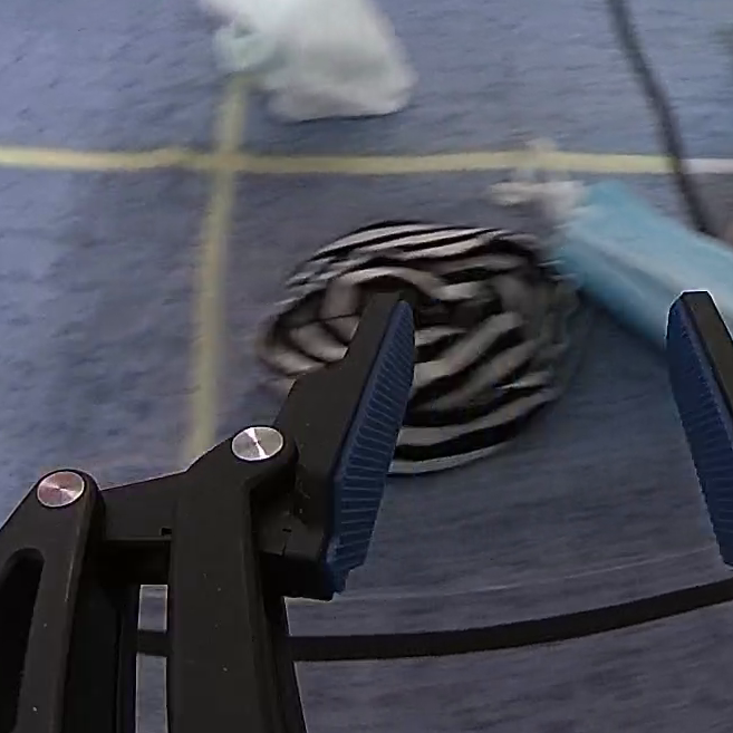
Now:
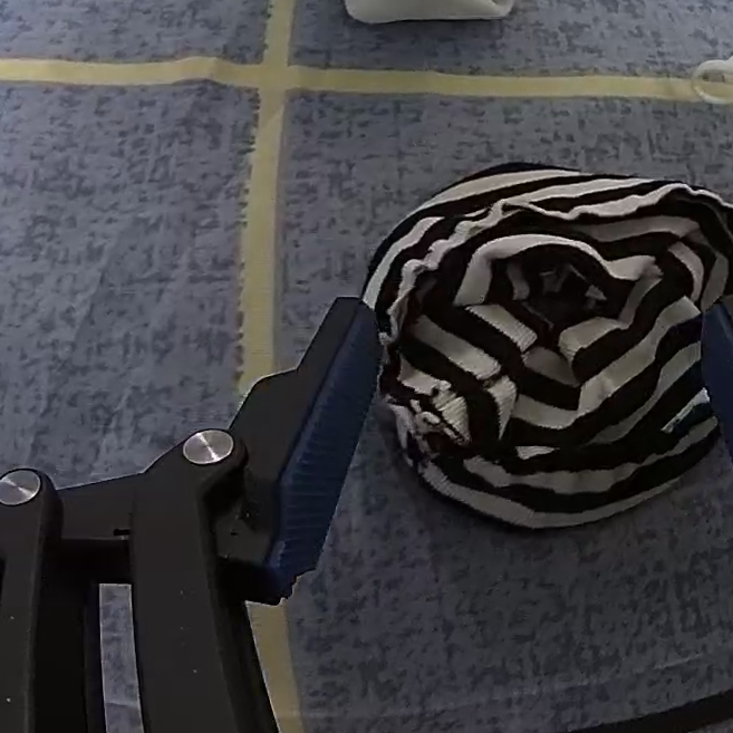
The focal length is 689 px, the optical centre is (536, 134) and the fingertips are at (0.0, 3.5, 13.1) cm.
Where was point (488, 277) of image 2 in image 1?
[344, 299]
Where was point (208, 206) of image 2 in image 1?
[177, 253]
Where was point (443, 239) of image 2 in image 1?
[323, 274]
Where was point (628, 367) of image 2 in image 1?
[459, 359]
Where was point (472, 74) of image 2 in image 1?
[368, 156]
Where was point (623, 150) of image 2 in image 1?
[480, 207]
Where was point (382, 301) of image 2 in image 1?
[286, 311]
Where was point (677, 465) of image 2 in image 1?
[500, 433]
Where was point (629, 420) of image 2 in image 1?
[454, 394]
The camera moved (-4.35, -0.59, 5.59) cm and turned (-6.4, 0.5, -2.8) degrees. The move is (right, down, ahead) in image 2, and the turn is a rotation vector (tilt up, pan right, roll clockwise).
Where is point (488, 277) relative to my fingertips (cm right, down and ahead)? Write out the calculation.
In image 1: (344, 299)
Lens distortion: small
Without the rotation = (344, 299) rotated by (6.4, -0.5, 2.8) degrees = (335, 210)
Disparity in x = 335 - 488 = -153 px
Pixels from centre = 335 - 536 = -201 px
Depth = (focal length * move right - pixels from centre * move ahead) / disparity = (689 * (-4.35) - (-201) * 5.59) / (-153) = (-2997.15 - (-1123.59)) / (-153) = -1873.56 / (-153) = 12.2 cm
Right of the camera = (x - centre x) * depth / focal length = (488 - 536) * 12.2 / 689 = -0.8 cm
Down from the camera = (y - centre y) * depth / focal length = (277 - 134) * 12.2 / 689 = 2.5 cm
From the fingertips = (right, down, depth) - fingertips = (-0.8, 2.5, 12.2) - (0.0, 3.5, 13.1) = (-0.8, -1.0, -0.9) cm
Is that point where the fingertips would close? maybe
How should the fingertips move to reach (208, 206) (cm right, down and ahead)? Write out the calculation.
In image 1: (177, 253)
Lens distortion: too large to triangulate
Estimated depth ≈ 13.7 cm
Right of the camera ≈ -7.1 cm
Down from the camera ≈ 1.6 cm
From the fingertips = (right, down, depth) - fingertips = (-7.1, 1.6, 13.7) - (0.0, 3.5, 13.1) = (-7.1, -1.9, 0.6) cm
Is that point where the fingertips would close? no
